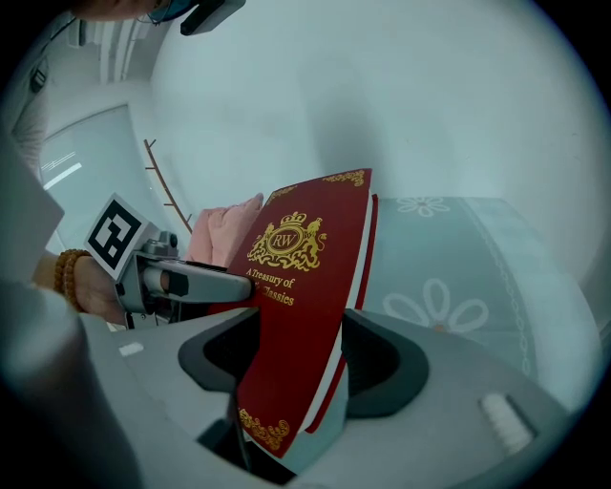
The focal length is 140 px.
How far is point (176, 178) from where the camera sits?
1305 mm

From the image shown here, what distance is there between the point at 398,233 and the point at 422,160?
0.831 feet

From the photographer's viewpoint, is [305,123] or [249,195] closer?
[305,123]

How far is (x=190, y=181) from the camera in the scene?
1147 millimetres

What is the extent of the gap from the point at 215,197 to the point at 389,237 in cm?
121.6

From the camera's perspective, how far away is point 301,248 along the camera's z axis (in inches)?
4.58

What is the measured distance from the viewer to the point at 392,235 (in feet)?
1.134

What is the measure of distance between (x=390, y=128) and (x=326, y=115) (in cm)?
21.5

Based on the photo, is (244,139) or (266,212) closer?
(266,212)

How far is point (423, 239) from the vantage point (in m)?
0.293

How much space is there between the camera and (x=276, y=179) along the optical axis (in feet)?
2.156

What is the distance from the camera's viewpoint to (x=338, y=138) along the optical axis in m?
0.428

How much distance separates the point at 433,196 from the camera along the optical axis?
371mm

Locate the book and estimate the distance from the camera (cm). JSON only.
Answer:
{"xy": [301, 315], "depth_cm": 9.4}

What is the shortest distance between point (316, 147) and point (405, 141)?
305 millimetres

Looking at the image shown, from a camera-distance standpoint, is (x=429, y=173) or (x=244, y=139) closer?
(x=429, y=173)

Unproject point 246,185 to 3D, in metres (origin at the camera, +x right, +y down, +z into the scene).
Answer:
(-0.335, -0.324, 0.783)

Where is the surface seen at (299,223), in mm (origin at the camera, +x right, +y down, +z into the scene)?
(-4, -16, 129)
